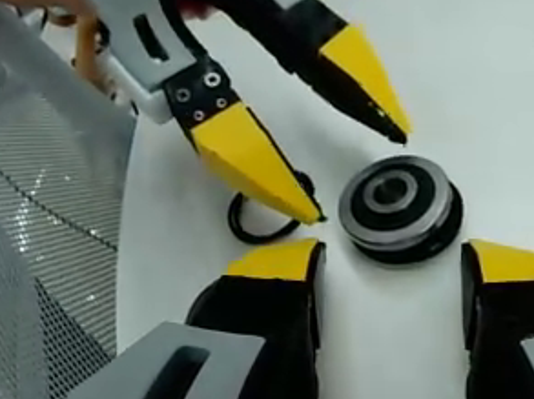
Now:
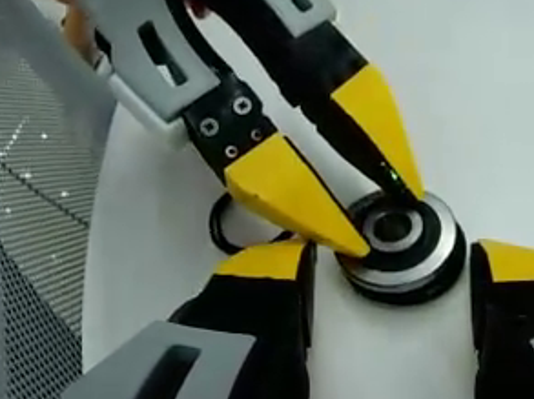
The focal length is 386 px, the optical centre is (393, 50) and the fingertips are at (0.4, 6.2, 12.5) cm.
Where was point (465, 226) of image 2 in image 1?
[460, 187]
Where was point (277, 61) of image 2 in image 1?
[272, 34]
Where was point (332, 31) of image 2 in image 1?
[316, 3]
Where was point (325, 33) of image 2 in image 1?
[310, 5]
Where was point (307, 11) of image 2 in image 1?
out of view
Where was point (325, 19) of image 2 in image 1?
out of view
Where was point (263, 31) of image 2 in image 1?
[257, 12]
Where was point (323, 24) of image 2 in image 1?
out of view
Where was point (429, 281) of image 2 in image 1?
[424, 239]
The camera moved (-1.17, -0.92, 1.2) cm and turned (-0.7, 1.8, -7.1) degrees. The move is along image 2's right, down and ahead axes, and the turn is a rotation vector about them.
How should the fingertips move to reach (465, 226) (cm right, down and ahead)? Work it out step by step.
Match in image 1: (460, 187)
Lens distortion: too large to triangulate
Estimated depth ≈ 13.5 cm
Right of the camera ≈ 2.8 cm
Down from the camera ≈ 6.8 cm
From the fingertips = (right, down, depth) − fingertips = (2.8, 6.8, 13.5) − (0.4, 6.2, 12.5) = (2.4, 0.6, 1.0) cm
Between the fingers? maybe
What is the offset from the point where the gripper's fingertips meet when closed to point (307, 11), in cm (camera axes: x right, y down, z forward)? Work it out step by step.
Match in image 1: out of view, so can't triangulate
Estimated depth ≈ 13.2 cm
Right of the camera = (x − centre x) × depth ÷ focal length = (307 − 393) × 13.2 ÷ 386 = -2.9 cm
Down from the camera = (y − centre y) × depth ÷ focal length = (11 − 50) × 13.2 ÷ 386 = -1.3 cm
From the fingertips = (right, down, depth) − fingertips = (-2.9, -1.3, 13.2) − (0.4, 6.2, 12.5) = (-3.3, -7.5, 0.7) cm
Between the fingers? no
